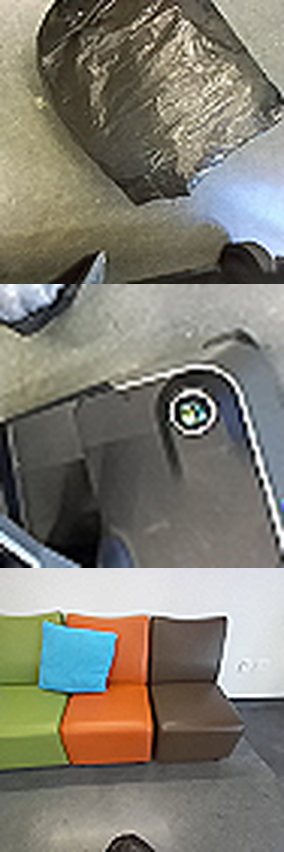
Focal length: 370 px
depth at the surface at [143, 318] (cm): 74.4
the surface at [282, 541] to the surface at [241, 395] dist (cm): 16.9
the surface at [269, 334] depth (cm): 68.0
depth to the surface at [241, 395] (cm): 44.6
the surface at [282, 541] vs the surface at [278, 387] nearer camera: surface at [282, 541]
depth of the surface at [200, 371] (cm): 45.7
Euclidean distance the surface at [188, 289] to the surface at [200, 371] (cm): 31.1
